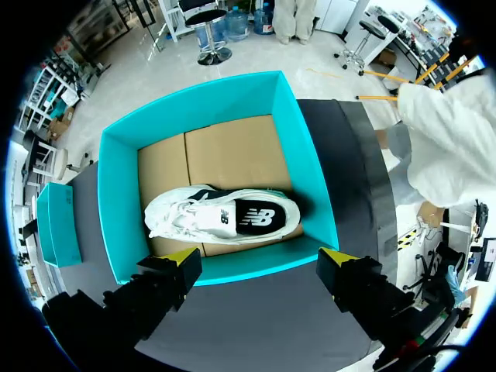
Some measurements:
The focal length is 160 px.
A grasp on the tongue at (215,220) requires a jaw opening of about 45 mm.
